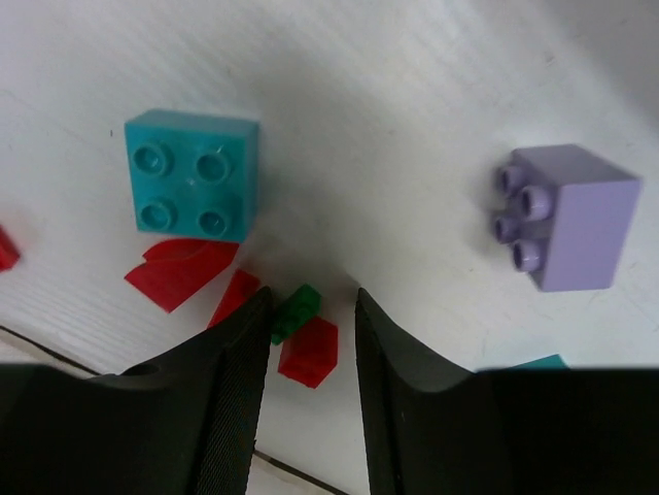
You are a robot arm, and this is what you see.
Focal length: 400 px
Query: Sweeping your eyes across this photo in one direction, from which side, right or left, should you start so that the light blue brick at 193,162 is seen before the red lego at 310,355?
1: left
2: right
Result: 1
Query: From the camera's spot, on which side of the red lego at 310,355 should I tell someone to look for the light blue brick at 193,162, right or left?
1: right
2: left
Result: 2
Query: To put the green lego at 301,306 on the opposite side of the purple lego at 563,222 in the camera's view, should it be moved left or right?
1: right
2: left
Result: 1
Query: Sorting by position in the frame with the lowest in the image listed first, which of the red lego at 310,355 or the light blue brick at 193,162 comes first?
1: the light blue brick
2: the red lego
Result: 2
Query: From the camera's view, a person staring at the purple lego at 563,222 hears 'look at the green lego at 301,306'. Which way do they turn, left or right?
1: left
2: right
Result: 1
